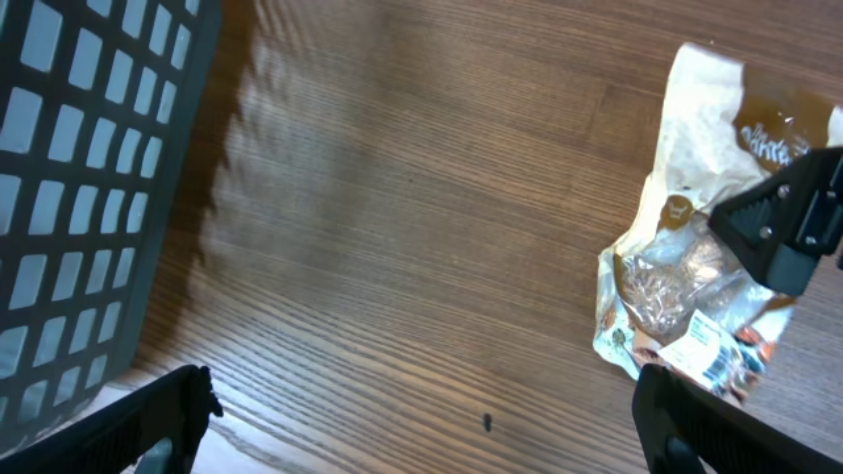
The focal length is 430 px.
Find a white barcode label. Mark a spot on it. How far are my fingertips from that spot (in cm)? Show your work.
Where the fingertips would meet: at (419, 388), depth: about 9.5 cm
White barcode label: at (698, 354), depth: about 27.9 cm
Forward = object depth - fingertip depth = 27.9 - 9.5 = 18.4 cm
Right of the fingertips: about 18.2 cm
Down from the fingertips: about 4.3 cm
Straight-line distance = sqrt(forward^2 + right^2 + down^2) = sqrt(18.4^2 + 18.2^2 + 4.3^2) = 26.2 cm
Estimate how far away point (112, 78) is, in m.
0.220
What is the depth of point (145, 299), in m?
0.318
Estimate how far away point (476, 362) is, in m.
0.308
